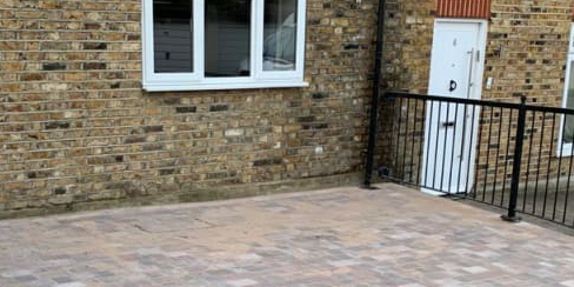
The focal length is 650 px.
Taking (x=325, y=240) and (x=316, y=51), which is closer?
(x=325, y=240)

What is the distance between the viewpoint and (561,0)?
28.4 feet

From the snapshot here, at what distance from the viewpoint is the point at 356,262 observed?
5058 millimetres

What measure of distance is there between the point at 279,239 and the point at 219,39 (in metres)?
2.16

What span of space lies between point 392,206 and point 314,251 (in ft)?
5.92

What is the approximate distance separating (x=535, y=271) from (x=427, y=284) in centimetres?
103

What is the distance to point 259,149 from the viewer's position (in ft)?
22.5

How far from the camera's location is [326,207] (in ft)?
21.9

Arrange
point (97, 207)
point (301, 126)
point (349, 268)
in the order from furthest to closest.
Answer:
point (301, 126), point (97, 207), point (349, 268)

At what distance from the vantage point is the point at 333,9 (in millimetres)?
7049

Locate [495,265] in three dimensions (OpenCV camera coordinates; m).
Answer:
(1.66, 0.97, 5.22)

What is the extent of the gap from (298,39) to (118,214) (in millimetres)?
2606

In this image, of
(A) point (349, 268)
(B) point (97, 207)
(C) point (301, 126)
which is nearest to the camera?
(A) point (349, 268)

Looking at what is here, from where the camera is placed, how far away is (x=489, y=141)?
7.95m

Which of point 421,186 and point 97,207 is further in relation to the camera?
point 421,186

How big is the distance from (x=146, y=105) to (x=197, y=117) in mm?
543

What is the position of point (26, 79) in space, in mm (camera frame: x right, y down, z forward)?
(-2215, -545, 5451)

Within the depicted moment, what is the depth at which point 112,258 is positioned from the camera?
486 centimetres

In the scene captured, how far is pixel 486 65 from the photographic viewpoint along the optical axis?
8187mm

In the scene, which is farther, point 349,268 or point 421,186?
point 421,186

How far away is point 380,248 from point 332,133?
217 centimetres

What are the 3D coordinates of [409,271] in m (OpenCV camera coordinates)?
(0.93, 0.96, 4.94)

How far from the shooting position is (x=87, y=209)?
5.96 meters
